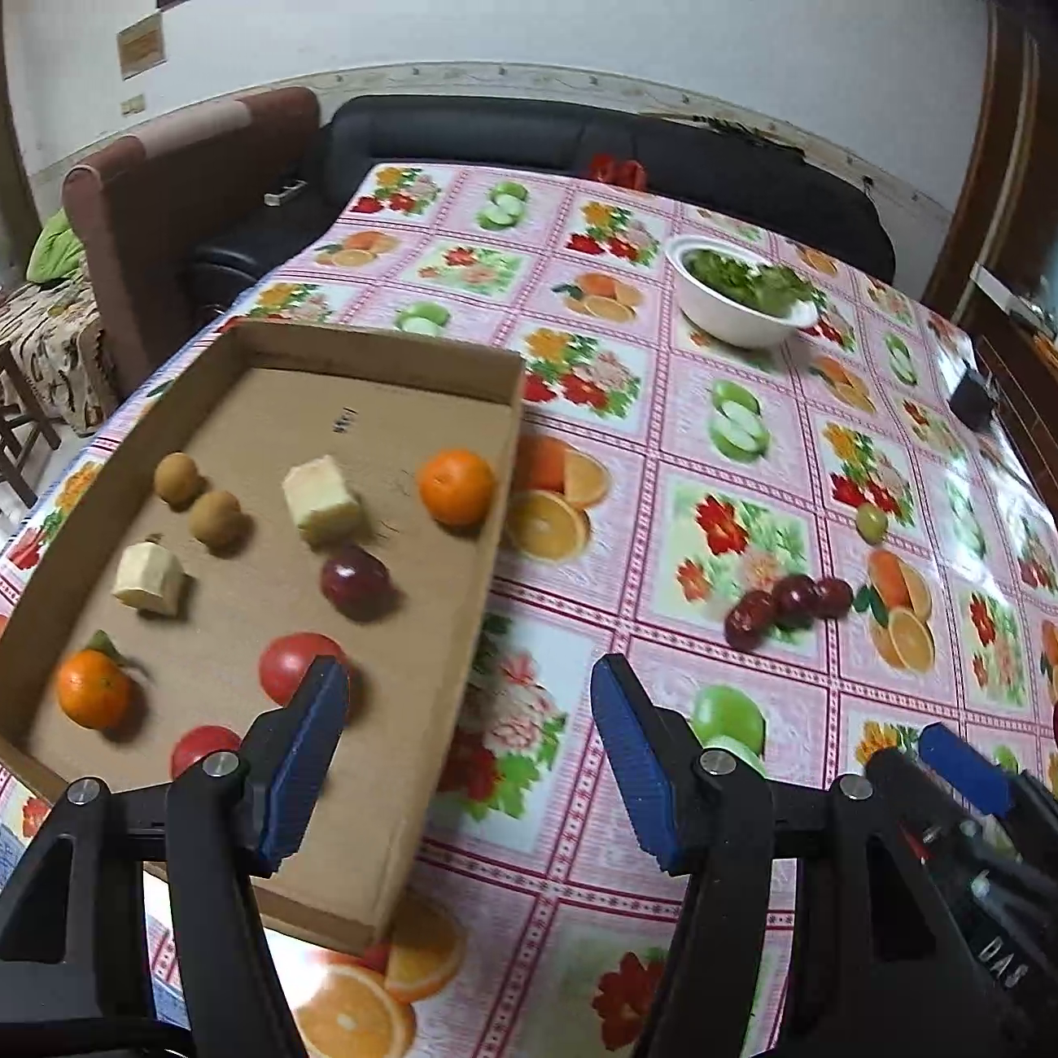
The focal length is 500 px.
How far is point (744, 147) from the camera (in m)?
0.991
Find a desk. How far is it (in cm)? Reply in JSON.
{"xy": [657, 937], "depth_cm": 13.7}
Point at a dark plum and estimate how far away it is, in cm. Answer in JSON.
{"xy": [356, 580], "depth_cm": 20.4}
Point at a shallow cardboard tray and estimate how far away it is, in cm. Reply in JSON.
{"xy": [364, 912], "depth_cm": 14.2}
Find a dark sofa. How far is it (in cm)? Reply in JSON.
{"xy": [494, 131], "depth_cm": 110.9}
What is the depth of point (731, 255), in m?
0.383
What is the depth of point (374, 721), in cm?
18.8
